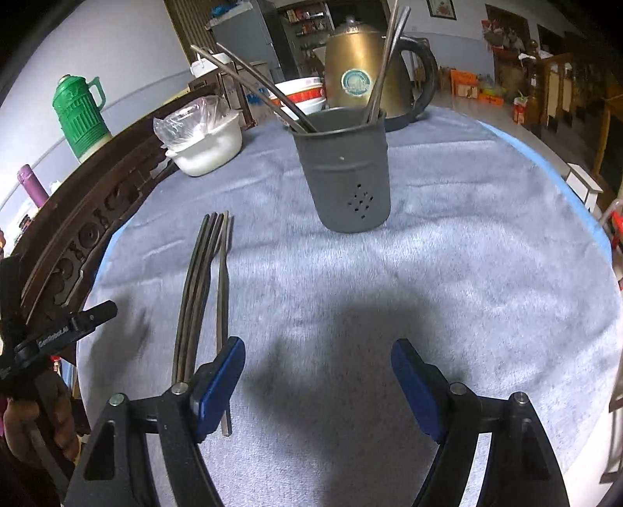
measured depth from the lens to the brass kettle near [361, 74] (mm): 278
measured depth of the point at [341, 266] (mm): 196
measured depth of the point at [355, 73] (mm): 280
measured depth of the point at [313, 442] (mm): 121
